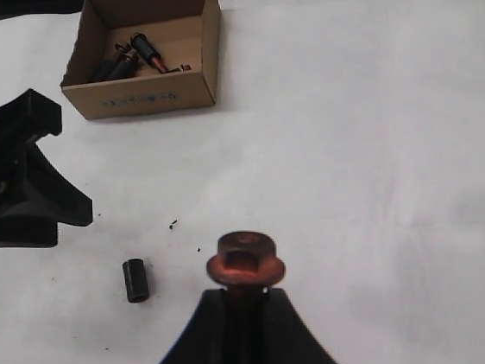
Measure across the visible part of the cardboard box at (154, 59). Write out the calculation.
Real span ≈ 15.2 cm
Edge pixels: (70, 59), (217, 59)
Span in the image = 217 - 70 = 147 px
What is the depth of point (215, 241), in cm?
37.1
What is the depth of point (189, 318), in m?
0.345
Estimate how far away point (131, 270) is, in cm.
35.3
